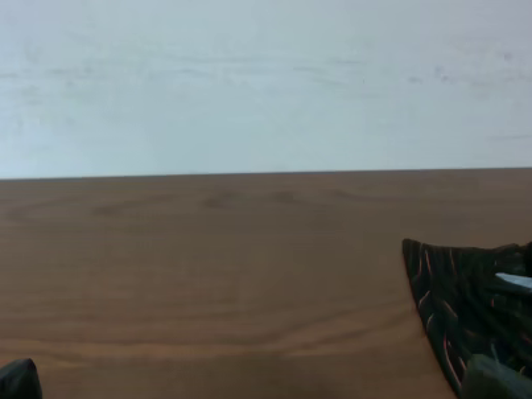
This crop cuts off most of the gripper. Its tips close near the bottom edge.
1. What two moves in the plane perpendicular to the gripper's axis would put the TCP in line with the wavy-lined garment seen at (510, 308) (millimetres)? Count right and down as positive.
(217, 130)
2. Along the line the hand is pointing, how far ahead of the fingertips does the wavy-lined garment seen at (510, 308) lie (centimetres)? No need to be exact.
23
